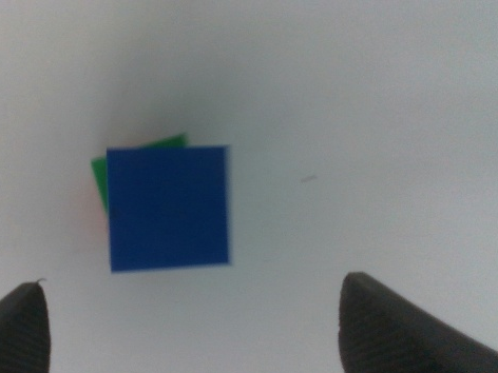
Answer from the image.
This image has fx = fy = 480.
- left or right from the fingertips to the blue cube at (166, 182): left
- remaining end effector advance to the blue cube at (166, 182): 4.0in
